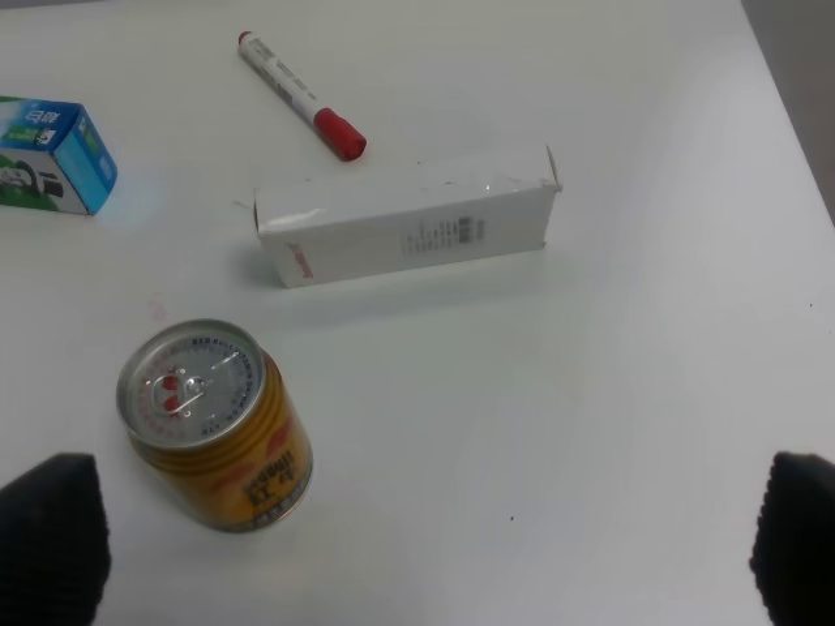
the can seen at column 206, row 411 width (meters): 0.061
